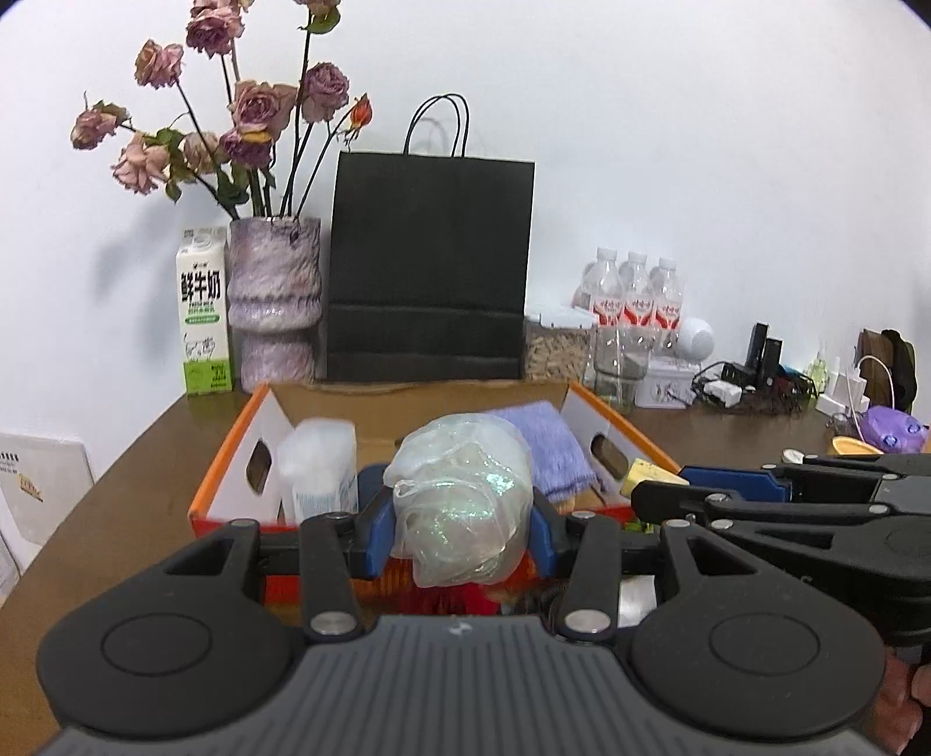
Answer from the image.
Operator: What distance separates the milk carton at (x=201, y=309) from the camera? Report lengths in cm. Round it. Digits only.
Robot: 51
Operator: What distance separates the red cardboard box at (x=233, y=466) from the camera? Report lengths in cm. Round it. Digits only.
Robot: 27
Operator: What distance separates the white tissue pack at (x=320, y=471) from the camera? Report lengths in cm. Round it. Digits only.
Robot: 26
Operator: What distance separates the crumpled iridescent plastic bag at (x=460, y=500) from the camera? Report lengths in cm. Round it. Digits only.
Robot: 12
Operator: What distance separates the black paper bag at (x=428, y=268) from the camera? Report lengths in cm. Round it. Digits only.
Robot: 53
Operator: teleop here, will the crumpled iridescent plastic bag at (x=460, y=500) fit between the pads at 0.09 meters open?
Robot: yes
